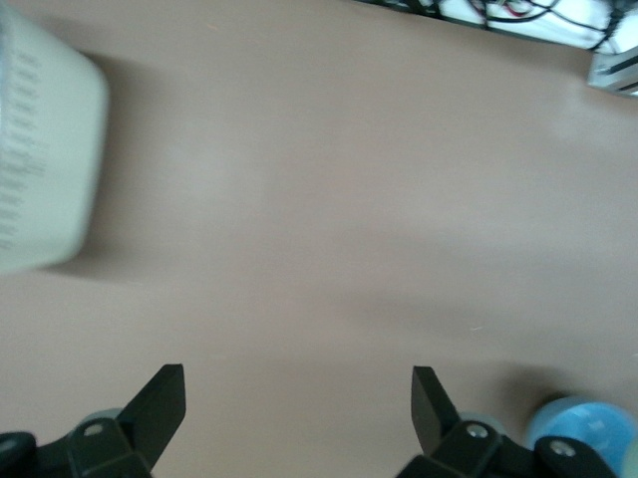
> How far apart, point to point, are point [177, 296] and point [432, 278]? Use meters.
0.326
> Is the gap between the camera and point [432, 278] smaller than 0.3 m? Answer yes or no.
no
> is the camera less than 0.4 m away from point [319, 340]
Answer yes or no.
no
> Quick check: how far is point [27, 148] from point [319, 340]? Use meters.
0.368
> How far away does point [27, 148] sit from the point where this was shot? Use meters.
0.332
